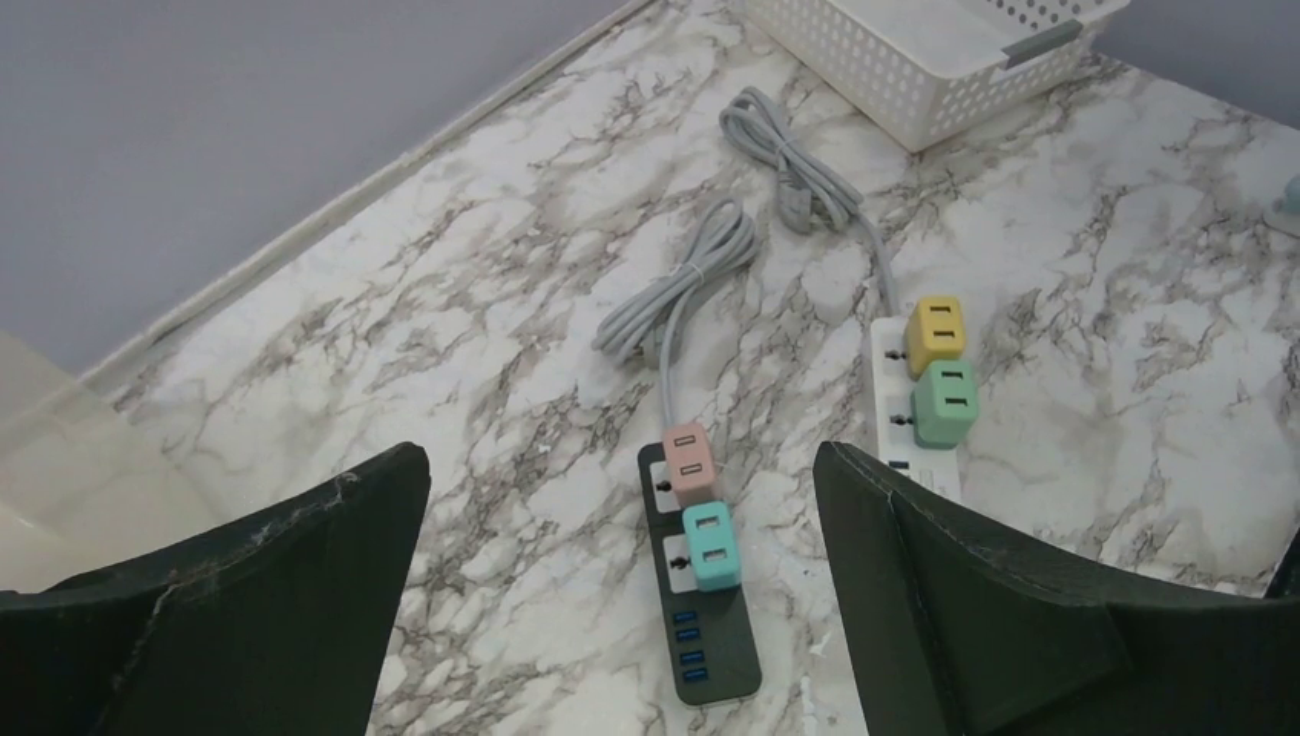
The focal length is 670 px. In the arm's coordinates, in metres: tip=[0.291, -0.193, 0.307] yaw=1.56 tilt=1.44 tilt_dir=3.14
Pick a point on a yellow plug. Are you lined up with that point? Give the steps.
Yellow plug: pixel (935, 328)
Spot straight below the gripper: (677, 658)
Offset right in the picture ~ 0.168 m
Offset up in the picture ~ 0.179 m
Picture right, in the arm's axes = (cos(yaw), sin(yaw)) = (cos(1.56), sin(1.56)) = (0.011, 1.000)
Picture up, in the arm's axes = (-sin(yaw), cos(yaw)) = (-1.000, 0.011)
Move = offset right * picture right + offset up * picture up = 0.168 * (0.011, 1.000) + 0.179 * (-1.000, 0.011) = (-0.177, 0.170) m
Target = tip + move = (0.291, -0.193) + (-0.177, 0.170) = (0.114, -0.023) m
Distance to move = sqrt((-0.177)**2 + 0.170**2) = 0.245 m
Lined up (within 0.02 m)? 0.245 >= 0.02, so no
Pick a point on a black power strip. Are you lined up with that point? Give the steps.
Black power strip: pixel (705, 617)
Spot straight below the gripper: (677, 658)
Offset right in the picture ~ 0.018 m
Offset up in the picture ~ 0.021 m
Picture right, in the arm's axes = (cos(yaw), sin(yaw)) = (cos(1.56), sin(1.56)) = (0.011, 1.000)
Picture up, in the arm's axes = (-sin(yaw), cos(yaw)) = (-1.000, 0.011)
Move = offset right * picture right + offset up * picture up = 0.018 * (0.011, 1.000) + 0.021 * (-1.000, 0.011) = (-0.021, 0.018) m
Target = tip + move = (0.291, -0.193) + (-0.021, 0.018) = (0.270, -0.175) m
Distance to move = sqrt((-0.021)**2 + 0.018**2) = 0.028 m
Lined up (within 0.02 m)? 0.028 >= 0.02, so no
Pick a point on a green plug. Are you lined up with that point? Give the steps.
Green plug: pixel (945, 394)
Spot straight below the gripper: (677, 658)
Offset right in the picture ~ 0.164 m
Offset up in the picture ~ 0.133 m
Picture right, in the arm's axes = (cos(yaw), sin(yaw)) = (cos(1.56), sin(1.56)) = (0.011, 1.000)
Picture up, in the arm's axes = (-sin(yaw), cos(yaw)) = (-1.000, 0.011)
Move = offset right * picture right + offset up * picture up = 0.164 * (0.011, 1.000) + 0.133 * (-1.000, 0.011) = (-0.131, 0.165) m
Target = tip + move = (0.291, -0.193) + (-0.131, 0.165) = (0.160, -0.028) m
Distance to move = sqrt((-0.131)**2 + 0.165**2) = 0.211 m
Lined up (within 0.02 m)? 0.211 >= 0.02, so no
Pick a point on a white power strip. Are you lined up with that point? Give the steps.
White power strip: pixel (928, 466)
Spot straight below the gripper: (677, 658)
Offset right in the picture ~ 0.161 m
Offset up in the picture ~ 0.108 m
Picture right, in the arm's axes = (cos(yaw), sin(yaw)) = (cos(1.56), sin(1.56)) = (0.011, 1.000)
Picture up, in the arm's axes = (-sin(yaw), cos(yaw)) = (-1.000, 0.011)
Move = offset right * picture right + offset up * picture up = 0.161 * (0.011, 1.000) + 0.108 * (-1.000, 0.011) = (-0.106, 0.162) m
Target = tip + move = (0.291, -0.193) + (-0.106, 0.162) = (0.185, -0.031) m
Distance to move = sqrt((-0.106)**2 + 0.162**2) = 0.194 m
Lined up (within 0.02 m)? 0.194 >= 0.02, so no
